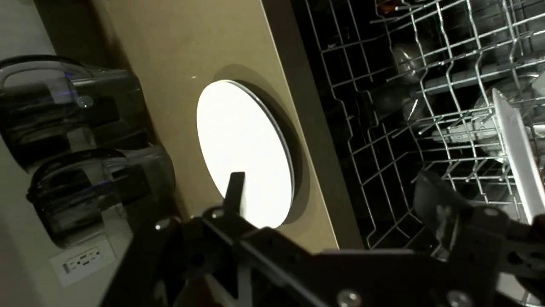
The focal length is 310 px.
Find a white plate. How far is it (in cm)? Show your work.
Pixel: (241, 139)
Edge pixels: (212, 83), (279, 224)
Span in pixels = √((279 − 212)² + (224 − 83)²) = 156 px
Real span ≈ 19.4 cm
Distance = focal length × real span / span in pixels = 310 × 19.4 / 156 = 38.6 cm
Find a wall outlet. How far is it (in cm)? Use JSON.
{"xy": [90, 256], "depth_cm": 75.8}
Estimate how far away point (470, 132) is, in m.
0.52
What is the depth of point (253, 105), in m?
0.35
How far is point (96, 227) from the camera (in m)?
0.67
